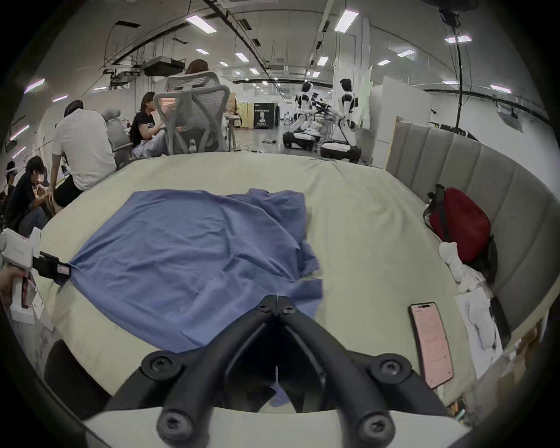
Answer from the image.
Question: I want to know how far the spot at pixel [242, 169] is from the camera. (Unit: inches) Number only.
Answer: 28

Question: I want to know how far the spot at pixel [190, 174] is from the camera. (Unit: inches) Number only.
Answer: 25

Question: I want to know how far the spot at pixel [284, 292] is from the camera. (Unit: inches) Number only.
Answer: 9

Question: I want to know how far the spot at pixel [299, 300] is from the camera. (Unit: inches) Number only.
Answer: 9

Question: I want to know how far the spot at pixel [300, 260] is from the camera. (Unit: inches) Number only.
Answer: 11

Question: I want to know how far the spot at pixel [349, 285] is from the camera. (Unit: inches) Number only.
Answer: 10

